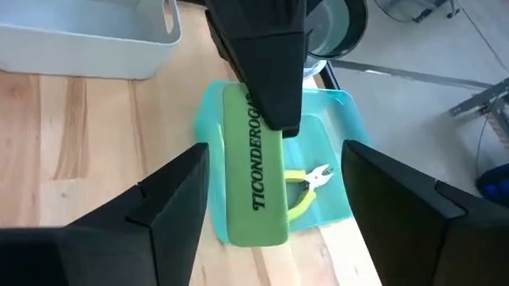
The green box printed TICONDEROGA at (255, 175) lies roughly 12 millimeters from the fingertips.
